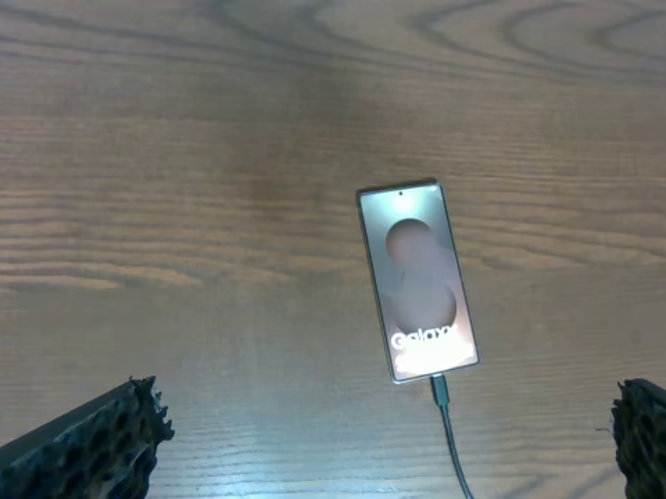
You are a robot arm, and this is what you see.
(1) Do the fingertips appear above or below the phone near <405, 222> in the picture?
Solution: below
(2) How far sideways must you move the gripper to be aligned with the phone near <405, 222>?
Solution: right: 2.5 cm
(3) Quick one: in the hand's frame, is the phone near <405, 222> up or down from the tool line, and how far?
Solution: down: 7.8 cm
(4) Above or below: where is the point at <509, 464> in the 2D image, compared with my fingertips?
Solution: below
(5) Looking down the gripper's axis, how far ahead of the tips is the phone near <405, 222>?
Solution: about 29.1 cm
